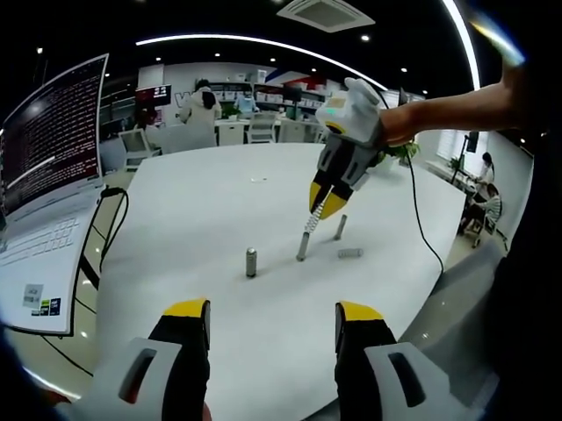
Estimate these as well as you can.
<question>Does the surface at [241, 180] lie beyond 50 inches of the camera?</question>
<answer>No</answer>
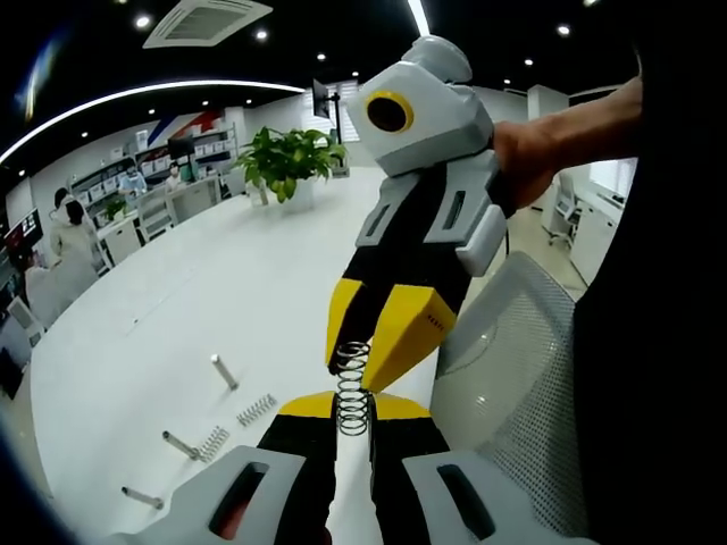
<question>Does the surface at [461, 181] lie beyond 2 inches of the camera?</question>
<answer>Yes</answer>
